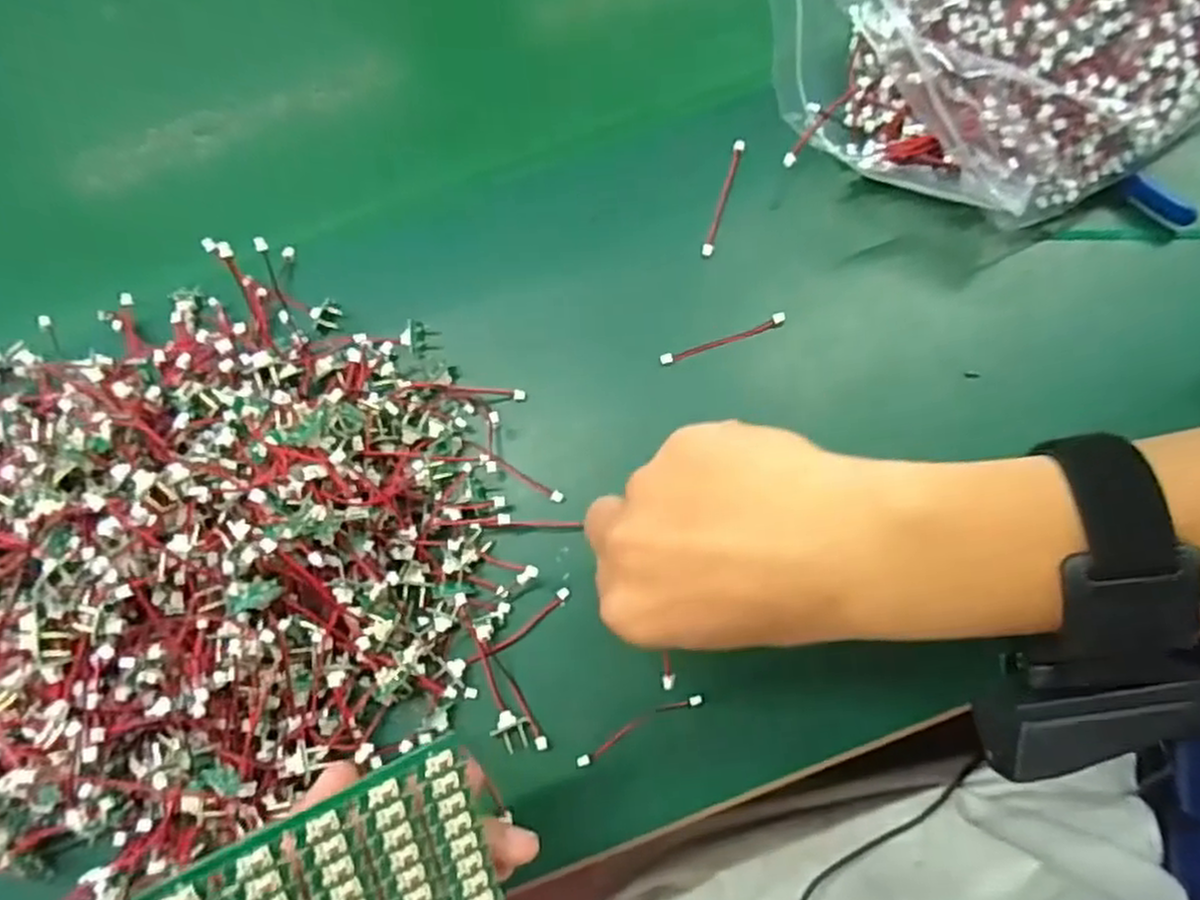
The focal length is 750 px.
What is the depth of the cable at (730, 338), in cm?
34.0
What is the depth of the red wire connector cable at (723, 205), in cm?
34.9
